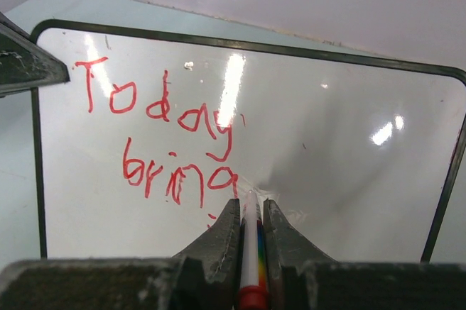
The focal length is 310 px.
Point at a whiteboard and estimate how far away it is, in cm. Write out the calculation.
Position in the image: (190, 120)
Edge pixels: (36, 138), (465, 143)
Apparent size = sqrt((465 - 36)**2 + (143 - 138)**2) = 429 px
Actual size ~ 29.9 cm
Depth = focal length * actual size / apparent size = 310 * 29.9 / 429 = 21.6 cm
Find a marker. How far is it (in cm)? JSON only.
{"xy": [253, 305], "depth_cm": 7.4}
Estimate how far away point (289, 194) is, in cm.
21.2
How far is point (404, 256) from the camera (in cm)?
21.2
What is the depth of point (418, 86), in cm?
18.7
